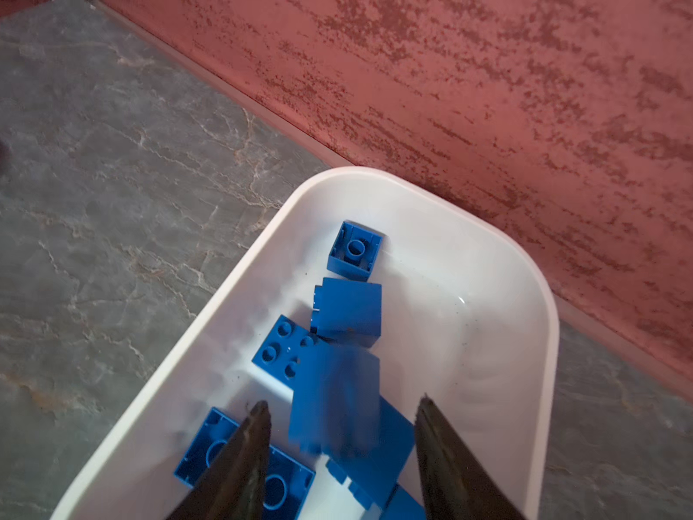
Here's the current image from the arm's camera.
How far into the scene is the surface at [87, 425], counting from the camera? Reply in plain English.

Roughly 16.7 centimetres from the viewpoint.

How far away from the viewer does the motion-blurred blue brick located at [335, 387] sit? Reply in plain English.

Depth: 14.0 centimetres.

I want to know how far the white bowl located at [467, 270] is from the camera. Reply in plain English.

That's 20.7 centimetres.

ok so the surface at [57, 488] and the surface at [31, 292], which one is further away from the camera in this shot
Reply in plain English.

It would be the surface at [31, 292].

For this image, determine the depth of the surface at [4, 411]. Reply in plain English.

Depth: 16.4 centimetres.

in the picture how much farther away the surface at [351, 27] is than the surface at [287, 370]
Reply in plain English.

By about 3.4 centimetres.

